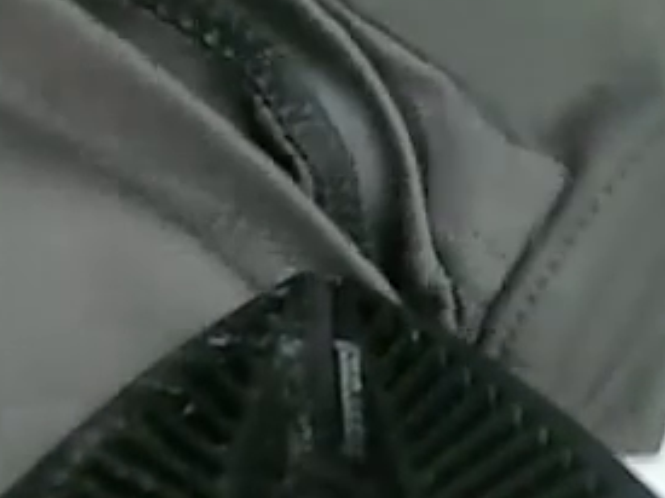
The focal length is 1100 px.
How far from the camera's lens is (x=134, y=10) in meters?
0.13

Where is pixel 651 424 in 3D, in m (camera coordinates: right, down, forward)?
(0.042, 0.023, 0.145)

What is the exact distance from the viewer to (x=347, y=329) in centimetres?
12.7

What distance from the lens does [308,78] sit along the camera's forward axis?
13.0 centimetres

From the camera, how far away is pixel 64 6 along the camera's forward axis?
0.402ft

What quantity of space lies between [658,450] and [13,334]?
84mm

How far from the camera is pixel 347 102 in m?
0.13

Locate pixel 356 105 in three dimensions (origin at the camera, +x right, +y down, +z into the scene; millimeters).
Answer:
(3, -17, 132)

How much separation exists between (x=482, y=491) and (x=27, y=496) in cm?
3.9

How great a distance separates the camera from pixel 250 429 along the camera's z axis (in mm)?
108

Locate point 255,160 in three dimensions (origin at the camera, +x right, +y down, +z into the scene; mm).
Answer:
(-9, -10, 129)

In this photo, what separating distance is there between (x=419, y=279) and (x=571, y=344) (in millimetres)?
21

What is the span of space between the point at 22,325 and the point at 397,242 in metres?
0.05

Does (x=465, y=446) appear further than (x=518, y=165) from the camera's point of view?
No

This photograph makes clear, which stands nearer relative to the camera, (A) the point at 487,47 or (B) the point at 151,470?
(B) the point at 151,470

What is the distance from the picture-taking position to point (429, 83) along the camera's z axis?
0.436 feet

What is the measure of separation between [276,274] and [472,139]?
30 millimetres

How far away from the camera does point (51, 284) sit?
5.32 inches

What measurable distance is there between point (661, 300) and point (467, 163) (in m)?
0.03

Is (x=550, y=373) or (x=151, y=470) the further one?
(x=550, y=373)

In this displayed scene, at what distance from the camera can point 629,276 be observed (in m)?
0.14
